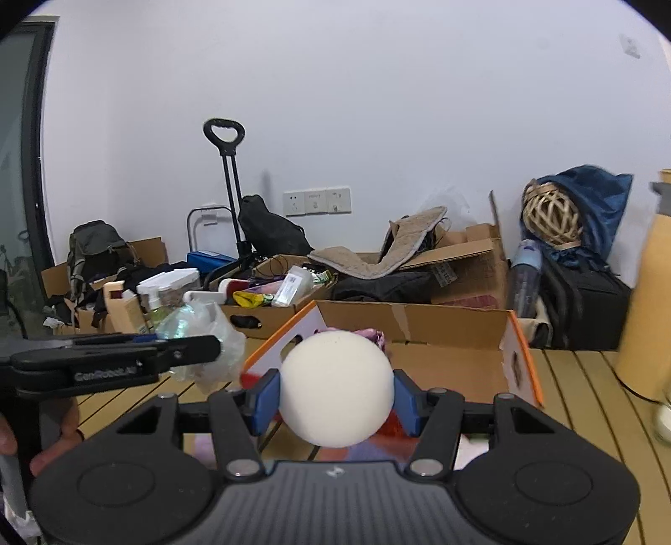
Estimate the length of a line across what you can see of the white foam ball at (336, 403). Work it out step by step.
Actual size ~ 5.2 cm
Opposite edges: (336, 331), (336, 447)
Size in the image = 447 - 331 = 116 px
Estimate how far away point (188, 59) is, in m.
0.973
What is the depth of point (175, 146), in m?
1.158
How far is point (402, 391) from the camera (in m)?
0.117
